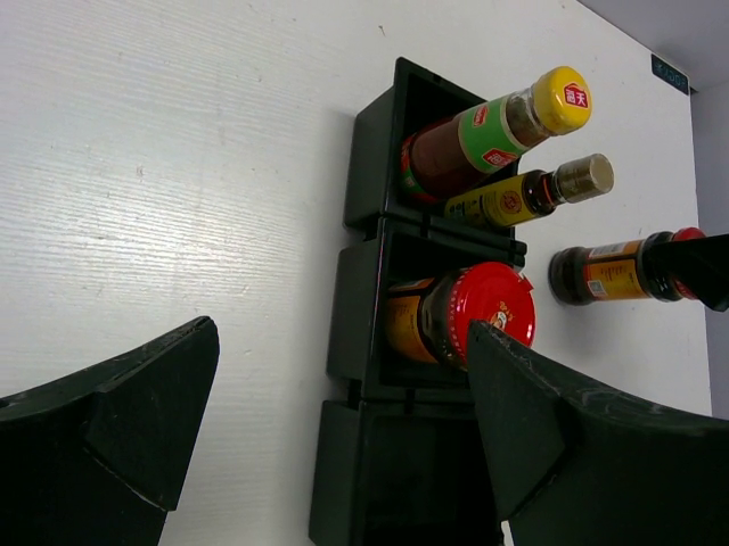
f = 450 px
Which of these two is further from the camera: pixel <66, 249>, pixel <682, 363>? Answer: Pixel <682, 363>.
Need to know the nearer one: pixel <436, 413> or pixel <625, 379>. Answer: Pixel <436, 413>.
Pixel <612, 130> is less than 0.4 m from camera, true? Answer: No.
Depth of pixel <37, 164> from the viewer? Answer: Around 0.272 m.
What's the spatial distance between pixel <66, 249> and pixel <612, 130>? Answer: Around 0.636 m.
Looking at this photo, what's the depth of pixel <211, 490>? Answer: Around 0.302 m.
